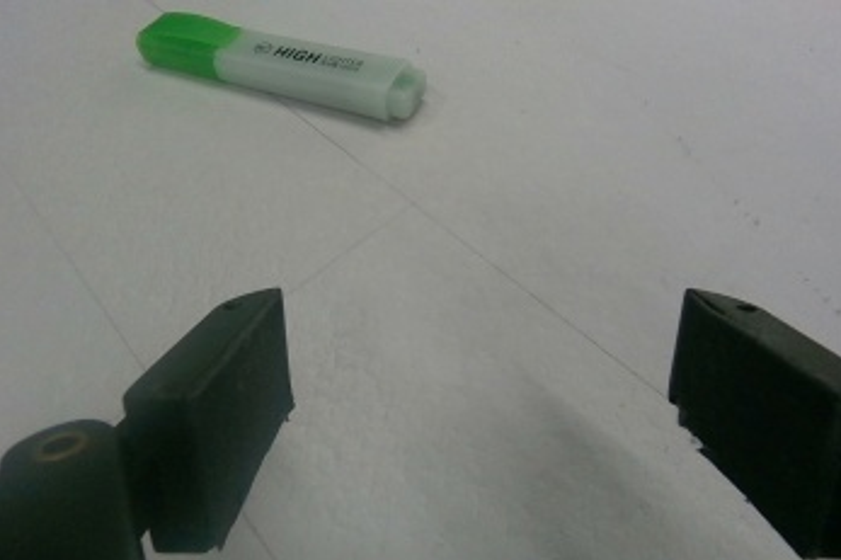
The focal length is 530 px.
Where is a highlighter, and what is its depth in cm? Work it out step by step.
Location: (284, 66)
Edges: (274, 93), (286, 36)
Size in the image = sqrt((286 - 274)**2 + (93 - 36)**2) = 58 px
Real size ~ 2.3 cm
Depth = focal length * real size / size in the image = 530 * 2.3 / 58 = 21.0 cm
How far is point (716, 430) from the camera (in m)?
0.09
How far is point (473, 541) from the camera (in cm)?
11.9
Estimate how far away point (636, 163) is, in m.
0.18
